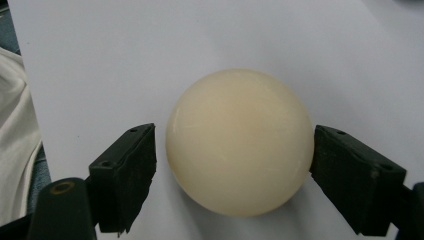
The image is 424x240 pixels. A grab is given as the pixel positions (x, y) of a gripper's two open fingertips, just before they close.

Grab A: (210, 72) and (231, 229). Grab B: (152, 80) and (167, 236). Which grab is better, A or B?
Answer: A

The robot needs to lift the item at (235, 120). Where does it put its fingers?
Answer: [[156, 122], [324, 161]]

